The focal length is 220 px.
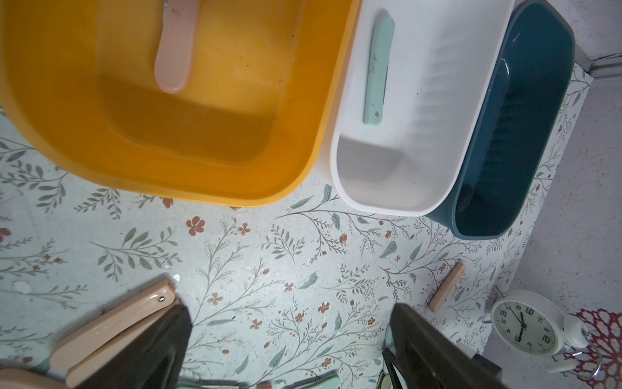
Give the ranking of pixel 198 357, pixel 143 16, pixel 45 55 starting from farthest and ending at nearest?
1. pixel 198 357
2. pixel 143 16
3. pixel 45 55

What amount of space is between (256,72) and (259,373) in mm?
322

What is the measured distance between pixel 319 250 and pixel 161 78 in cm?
21.4

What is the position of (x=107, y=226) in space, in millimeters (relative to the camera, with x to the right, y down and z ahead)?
(-151, 25, 175)

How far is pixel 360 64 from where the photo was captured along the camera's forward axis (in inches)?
8.24

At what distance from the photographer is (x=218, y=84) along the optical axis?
0.178 metres

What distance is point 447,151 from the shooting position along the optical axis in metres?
0.237

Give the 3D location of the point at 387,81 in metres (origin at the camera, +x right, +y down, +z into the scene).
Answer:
(0.097, -0.111, 0.230)

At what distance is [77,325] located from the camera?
0.603 feet

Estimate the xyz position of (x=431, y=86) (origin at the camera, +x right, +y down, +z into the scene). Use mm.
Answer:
(155, -114, 249)

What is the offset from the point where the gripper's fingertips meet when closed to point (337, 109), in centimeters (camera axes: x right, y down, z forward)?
(2.9, -10.7, 6.1)

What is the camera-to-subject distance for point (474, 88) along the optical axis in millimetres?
222

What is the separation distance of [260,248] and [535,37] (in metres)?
0.382

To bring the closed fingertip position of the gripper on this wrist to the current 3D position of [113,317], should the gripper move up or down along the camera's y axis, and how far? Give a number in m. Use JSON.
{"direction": "down", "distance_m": 0.050}

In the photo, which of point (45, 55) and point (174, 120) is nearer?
point (45, 55)

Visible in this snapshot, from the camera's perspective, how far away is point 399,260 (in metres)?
0.319

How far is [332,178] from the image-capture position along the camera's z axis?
0.168 meters

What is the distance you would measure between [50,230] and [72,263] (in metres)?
0.029

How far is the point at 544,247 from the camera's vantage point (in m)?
0.508

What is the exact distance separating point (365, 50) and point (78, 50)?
219mm

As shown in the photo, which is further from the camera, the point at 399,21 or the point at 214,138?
the point at 399,21

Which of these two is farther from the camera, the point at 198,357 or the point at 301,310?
the point at 301,310

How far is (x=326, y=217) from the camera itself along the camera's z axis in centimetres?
25.1

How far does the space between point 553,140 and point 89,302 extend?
74.1 centimetres

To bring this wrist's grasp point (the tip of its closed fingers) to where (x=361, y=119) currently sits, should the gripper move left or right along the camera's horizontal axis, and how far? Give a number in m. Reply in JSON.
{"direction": "right", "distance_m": 0.067}

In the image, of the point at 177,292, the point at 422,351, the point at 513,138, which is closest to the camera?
the point at 422,351

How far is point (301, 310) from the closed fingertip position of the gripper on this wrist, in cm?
20.1
